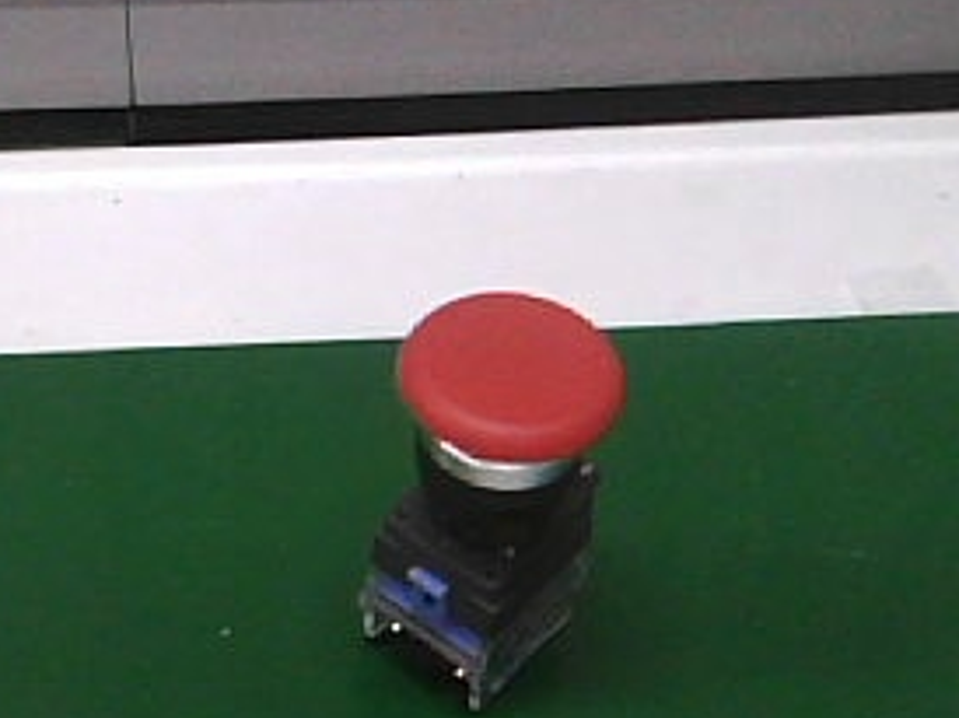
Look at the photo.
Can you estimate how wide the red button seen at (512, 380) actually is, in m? 0.037 m.
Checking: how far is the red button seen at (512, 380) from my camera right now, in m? 0.282 m.
